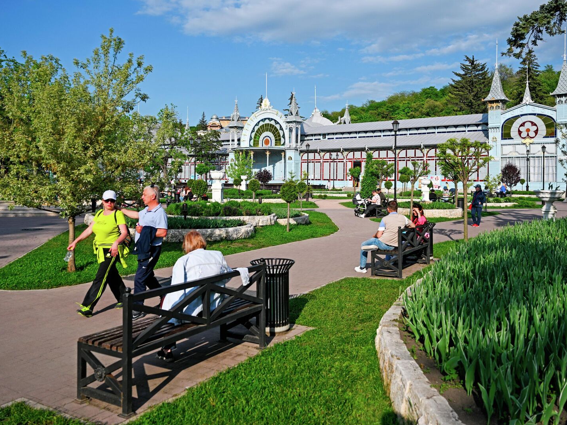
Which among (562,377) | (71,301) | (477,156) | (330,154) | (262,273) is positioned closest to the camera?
(562,377)

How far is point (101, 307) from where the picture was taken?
766 centimetres

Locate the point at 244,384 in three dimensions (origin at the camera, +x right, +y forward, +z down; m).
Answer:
(-0.35, 4.65, 1.58)

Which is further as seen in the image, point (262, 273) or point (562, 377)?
point (262, 273)

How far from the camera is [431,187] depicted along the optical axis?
3678 centimetres

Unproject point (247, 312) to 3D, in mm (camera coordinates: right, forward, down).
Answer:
(-397, 5684, 1126)

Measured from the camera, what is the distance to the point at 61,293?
28.4 feet

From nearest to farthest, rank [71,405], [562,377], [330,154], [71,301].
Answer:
[562,377] < [71,405] < [71,301] < [330,154]

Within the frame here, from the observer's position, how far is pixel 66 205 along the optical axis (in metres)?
10.1

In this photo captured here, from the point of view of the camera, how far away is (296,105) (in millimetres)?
73799

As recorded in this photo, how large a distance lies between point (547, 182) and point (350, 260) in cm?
4307

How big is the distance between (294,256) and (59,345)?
7.16 metres

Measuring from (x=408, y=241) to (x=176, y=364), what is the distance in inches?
244

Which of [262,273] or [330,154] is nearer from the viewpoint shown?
[262,273]

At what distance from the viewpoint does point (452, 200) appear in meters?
33.1

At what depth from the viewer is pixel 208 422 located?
13.0ft

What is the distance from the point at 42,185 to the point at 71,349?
5.62m

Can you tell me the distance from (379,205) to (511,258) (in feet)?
61.0

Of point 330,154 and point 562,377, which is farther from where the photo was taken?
point 330,154

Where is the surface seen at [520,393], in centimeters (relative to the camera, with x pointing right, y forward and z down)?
(150, 319, 115)

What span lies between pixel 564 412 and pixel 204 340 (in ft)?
12.8

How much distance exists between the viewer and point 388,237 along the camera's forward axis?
9.93 meters

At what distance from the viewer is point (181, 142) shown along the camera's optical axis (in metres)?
41.9
